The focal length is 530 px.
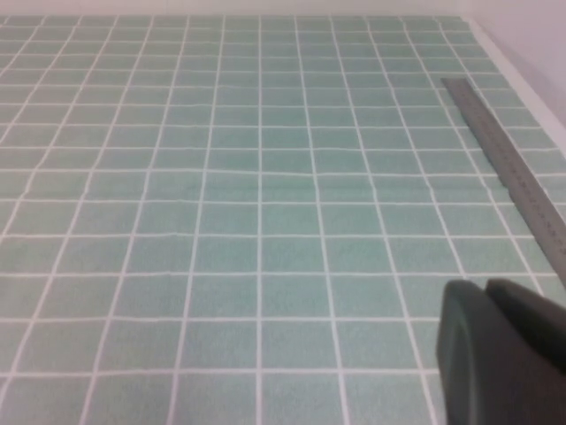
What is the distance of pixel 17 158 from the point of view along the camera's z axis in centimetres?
49.3

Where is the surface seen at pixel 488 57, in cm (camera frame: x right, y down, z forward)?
(25.4, -20.5, 66.4)

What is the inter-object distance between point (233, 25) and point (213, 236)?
0.411 m

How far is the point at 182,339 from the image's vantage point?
34.7 centimetres

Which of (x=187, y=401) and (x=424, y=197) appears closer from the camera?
(x=187, y=401)

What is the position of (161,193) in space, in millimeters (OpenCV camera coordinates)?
(-103, -26, 460)

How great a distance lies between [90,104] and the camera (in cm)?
56.6

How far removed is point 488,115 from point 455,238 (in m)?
0.204

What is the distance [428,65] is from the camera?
0.646 m

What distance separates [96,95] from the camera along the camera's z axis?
1.910ft

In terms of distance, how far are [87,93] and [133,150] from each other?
4.99 inches

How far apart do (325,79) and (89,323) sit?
39.4 cm

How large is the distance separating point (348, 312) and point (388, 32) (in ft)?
1.567

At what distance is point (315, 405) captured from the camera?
0.315 metres

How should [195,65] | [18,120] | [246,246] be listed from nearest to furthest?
[246,246]
[18,120]
[195,65]

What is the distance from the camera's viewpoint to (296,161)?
50.0 cm

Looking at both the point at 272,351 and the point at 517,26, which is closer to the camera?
the point at 272,351

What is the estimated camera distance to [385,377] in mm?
330

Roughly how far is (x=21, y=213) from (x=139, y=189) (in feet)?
0.306

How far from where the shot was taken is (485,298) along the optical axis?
10.3cm

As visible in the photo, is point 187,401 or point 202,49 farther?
point 202,49

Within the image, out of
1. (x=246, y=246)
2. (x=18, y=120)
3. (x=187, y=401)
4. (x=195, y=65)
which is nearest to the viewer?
(x=187, y=401)

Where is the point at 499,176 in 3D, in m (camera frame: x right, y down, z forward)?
(0.196, -0.043, 0.486)
